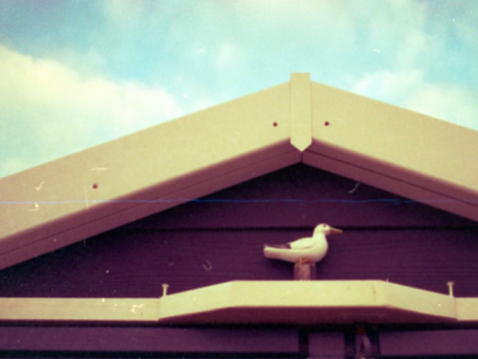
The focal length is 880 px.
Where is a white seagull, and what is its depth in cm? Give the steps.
Position in the image: (303, 246)
Edges: (267, 257), (343, 231)
Apparent span = sqrt((343 - 267)^2 + (257 - 231)^2) = 80 px
Actual span ≈ 14.4 cm
Distance = focal length * actual span / apparent span = 880 * 14.4 / 80 = 158.4 cm
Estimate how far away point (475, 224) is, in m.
1.638
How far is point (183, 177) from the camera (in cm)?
158.7
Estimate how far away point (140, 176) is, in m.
1.581
